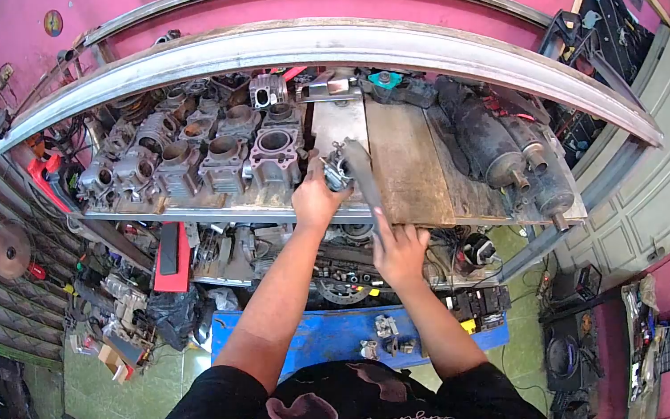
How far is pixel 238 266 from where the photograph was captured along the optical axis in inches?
42.69

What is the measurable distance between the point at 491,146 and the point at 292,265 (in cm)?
47.4

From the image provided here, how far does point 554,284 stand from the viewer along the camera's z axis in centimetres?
137.5

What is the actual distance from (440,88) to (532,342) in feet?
5.129

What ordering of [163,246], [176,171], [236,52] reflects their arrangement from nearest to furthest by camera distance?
1. [236,52]
2. [176,171]
3. [163,246]

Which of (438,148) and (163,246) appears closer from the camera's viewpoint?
(438,148)

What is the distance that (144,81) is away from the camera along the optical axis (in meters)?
0.253

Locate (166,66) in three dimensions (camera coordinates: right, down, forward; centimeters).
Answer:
(-19.8, -17.4, 24.8)

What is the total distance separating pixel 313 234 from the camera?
490mm

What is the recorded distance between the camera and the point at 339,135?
2.268 feet

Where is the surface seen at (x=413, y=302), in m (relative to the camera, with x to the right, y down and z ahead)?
(0.144, 0.169, 0.467)

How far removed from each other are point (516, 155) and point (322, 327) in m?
0.861

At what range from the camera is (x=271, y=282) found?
41.9cm

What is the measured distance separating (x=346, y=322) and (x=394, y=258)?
59.8 cm

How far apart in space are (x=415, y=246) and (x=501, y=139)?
1.012ft

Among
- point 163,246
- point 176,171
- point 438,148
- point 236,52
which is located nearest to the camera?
point 236,52

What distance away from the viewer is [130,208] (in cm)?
57.7

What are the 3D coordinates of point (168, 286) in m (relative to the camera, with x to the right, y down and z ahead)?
(-0.716, 0.324, 0.986)

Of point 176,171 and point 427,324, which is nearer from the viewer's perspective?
point 427,324

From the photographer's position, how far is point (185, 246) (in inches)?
40.76

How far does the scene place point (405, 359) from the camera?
0.878m

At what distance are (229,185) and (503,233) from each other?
1738mm
